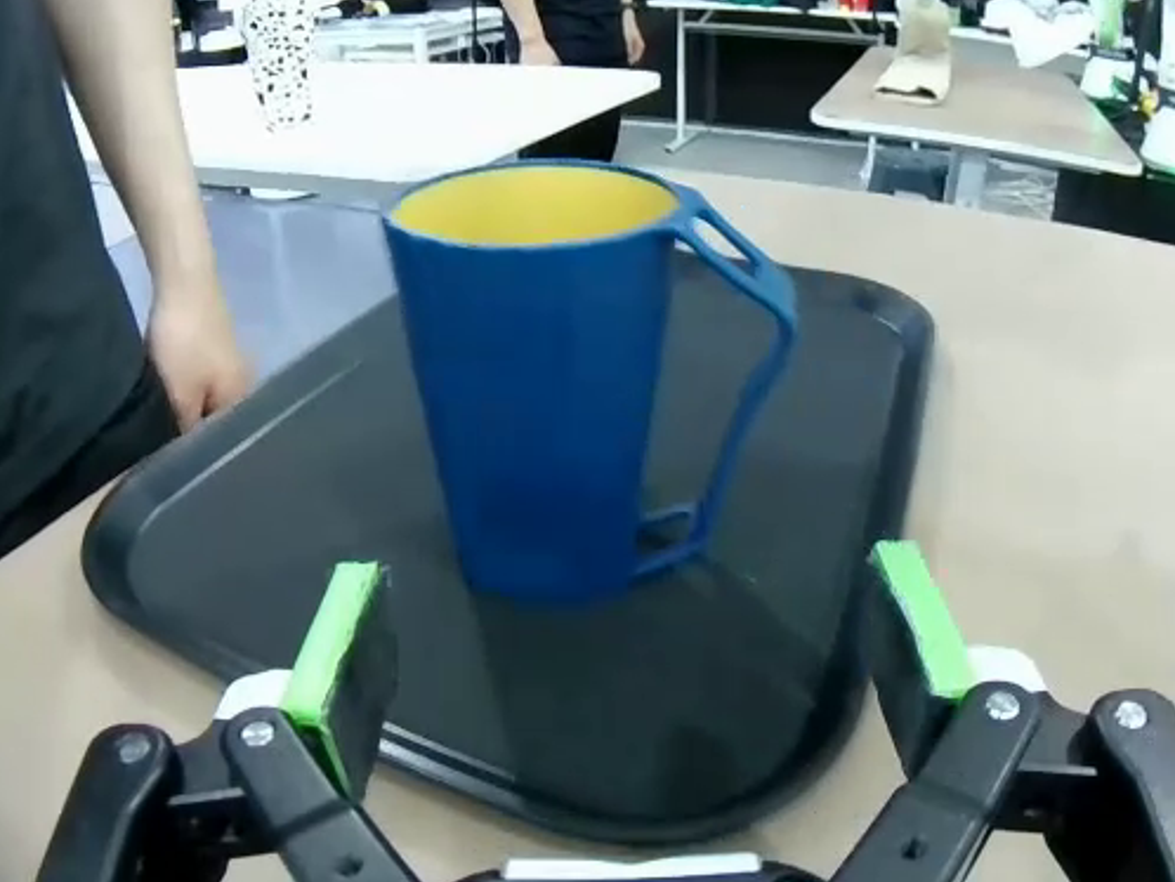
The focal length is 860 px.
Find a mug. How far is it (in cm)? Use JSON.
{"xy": [555, 378], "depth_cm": 20.9}
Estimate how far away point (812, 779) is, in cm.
18.1
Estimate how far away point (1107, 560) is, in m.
0.262
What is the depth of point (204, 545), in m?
0.267
